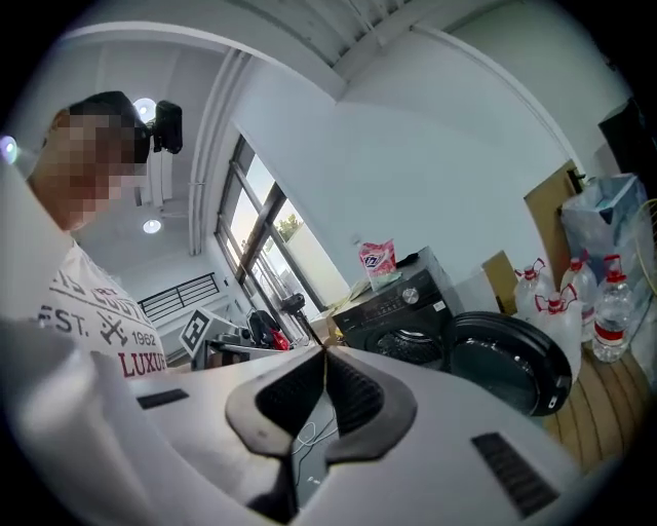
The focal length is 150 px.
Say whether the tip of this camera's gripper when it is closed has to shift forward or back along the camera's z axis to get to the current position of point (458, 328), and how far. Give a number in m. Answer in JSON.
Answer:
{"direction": "forward", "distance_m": 0.264}

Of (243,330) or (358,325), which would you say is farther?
(358,325)

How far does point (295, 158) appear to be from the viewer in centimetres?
152.3

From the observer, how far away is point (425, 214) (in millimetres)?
1040

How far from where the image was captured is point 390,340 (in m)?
0.847

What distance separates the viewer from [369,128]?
103.4cm

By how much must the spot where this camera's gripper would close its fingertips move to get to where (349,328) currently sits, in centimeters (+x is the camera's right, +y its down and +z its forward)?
(12.3, 27.9, 71.3)

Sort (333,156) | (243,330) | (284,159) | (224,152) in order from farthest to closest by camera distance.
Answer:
(224,152) > (284,159) > (333,156) > (243,330)

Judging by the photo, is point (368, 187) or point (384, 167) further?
point (368, 187)

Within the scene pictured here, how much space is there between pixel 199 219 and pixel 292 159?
349.8 centimetres

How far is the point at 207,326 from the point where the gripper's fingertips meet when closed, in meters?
0.184

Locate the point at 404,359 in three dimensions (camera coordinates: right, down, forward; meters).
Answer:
(0.449, 0.535, 0.782)

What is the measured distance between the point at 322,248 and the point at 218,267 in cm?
387.2

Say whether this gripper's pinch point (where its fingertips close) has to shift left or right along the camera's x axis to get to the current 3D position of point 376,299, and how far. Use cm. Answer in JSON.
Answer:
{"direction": "right", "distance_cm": 21.9}

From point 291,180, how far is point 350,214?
2.846 ft

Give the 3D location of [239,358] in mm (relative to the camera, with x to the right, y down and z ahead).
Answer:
(-109, 111, 160)

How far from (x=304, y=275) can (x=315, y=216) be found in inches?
45.69

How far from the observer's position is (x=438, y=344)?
55.3 cm

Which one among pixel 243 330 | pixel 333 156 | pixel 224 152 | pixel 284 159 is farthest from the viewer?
pixel 224 152

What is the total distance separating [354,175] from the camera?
125.3 centimetres

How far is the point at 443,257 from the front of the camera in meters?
1.041

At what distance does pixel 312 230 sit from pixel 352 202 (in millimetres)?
560

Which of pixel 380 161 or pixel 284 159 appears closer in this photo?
pixel 380 161

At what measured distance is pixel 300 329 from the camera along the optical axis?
9.729 feet

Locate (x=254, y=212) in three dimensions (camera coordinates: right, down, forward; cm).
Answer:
(-143.4, -107.7, 272.1)

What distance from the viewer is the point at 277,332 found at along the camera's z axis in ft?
10.250

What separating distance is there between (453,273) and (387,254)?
2.526 feet
